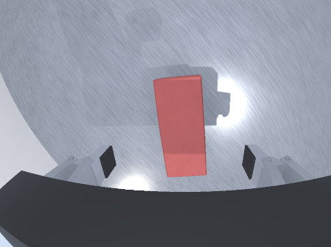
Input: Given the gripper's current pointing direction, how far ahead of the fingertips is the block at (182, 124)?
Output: Around 1.2 inches forward.
